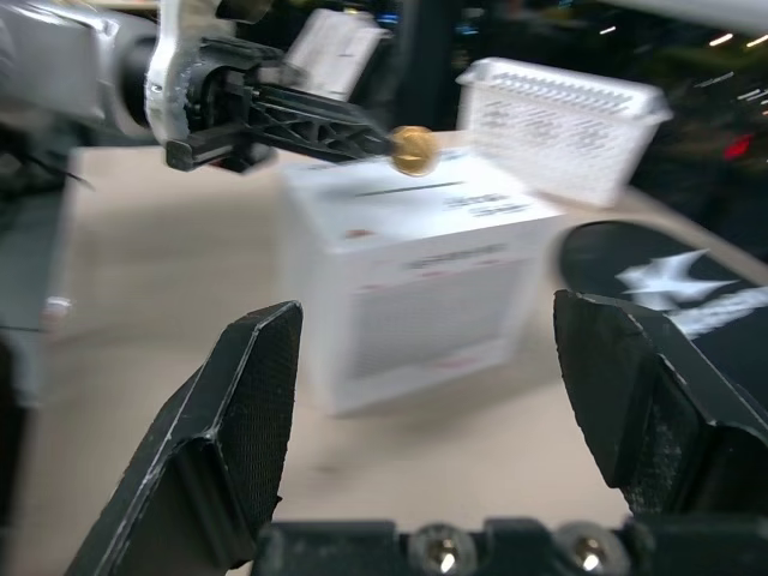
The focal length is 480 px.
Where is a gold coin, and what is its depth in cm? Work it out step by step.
Location: (414, 151)
Edges: (415, 126), (415, 175)
Size in the image = 175 - 126 = 49 px
True size ≈ 2.8 cm
Depth = focal length × true size / size in the image = 480 × 2.8 / 49 = 27.4 cm
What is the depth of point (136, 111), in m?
0.248
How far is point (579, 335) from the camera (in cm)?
9.1
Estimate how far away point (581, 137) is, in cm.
58.2
